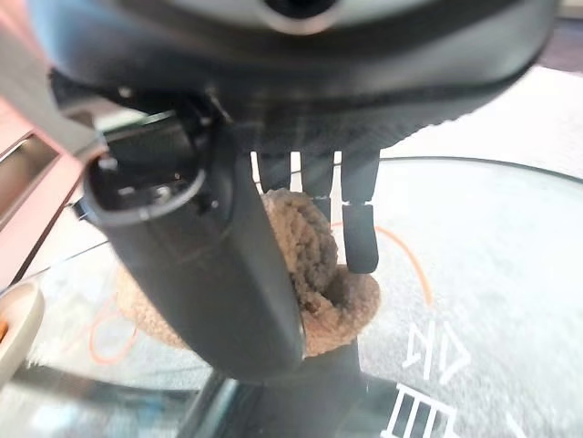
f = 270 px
[request] Taking depth into account, what's the distance between the spot at pixel 257,207 and the spot at pixel 350,291? Roughly is fine.
[reply] 6 cm.
[request] What is the depth value of the spot at pixel 191,320? Roughly is fine.
[reply] 7 cm.
[request] How far are the spot at pixel 435,42 and the spot at pixel 191,320 from each other? Roughly is fine.
[reply] 7 cm.
[request] How far into the scene is the spot at pixel 435,42, counting from the camera? Roughly is fine.
[reply] 4 cm.
[request] Which is nearer to the camera, would you say: the spot at pixel 192,194 or the spot at pixel 350,291?
[reply] The spot at pixel 192,194.
[request] i need the depth for the spot at pixel 160,47
Roughly is fine.
[reply] 4 cm.
